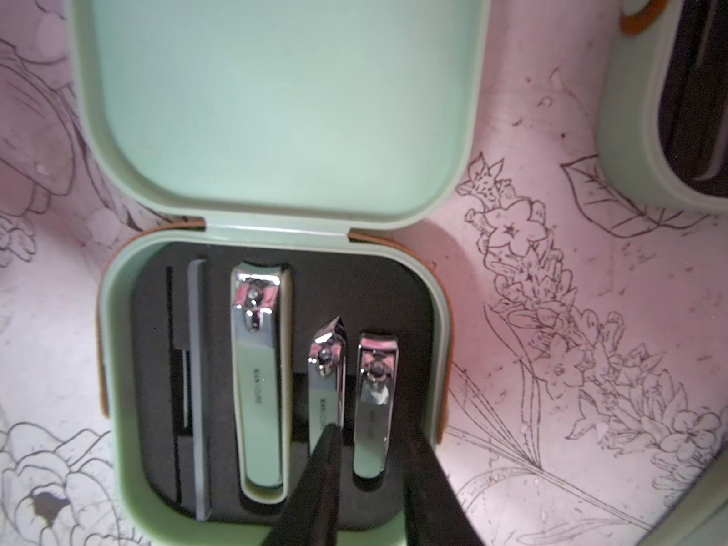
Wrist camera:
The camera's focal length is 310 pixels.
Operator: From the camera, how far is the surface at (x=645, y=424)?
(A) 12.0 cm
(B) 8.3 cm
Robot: A
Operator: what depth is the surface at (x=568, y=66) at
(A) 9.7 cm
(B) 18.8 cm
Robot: A
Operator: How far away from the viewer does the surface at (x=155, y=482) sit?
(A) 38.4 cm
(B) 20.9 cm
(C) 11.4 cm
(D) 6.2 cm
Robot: C
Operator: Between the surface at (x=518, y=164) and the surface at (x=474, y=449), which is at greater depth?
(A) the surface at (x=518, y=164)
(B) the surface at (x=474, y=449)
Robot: B
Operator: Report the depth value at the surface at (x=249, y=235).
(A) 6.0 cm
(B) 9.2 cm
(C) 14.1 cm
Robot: B
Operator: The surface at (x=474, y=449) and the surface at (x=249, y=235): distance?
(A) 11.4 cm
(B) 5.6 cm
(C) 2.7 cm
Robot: A
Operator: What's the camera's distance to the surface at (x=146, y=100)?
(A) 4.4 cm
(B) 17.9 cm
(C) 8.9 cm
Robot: C
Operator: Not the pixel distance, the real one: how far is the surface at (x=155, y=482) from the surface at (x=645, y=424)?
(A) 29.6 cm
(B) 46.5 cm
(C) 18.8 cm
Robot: C
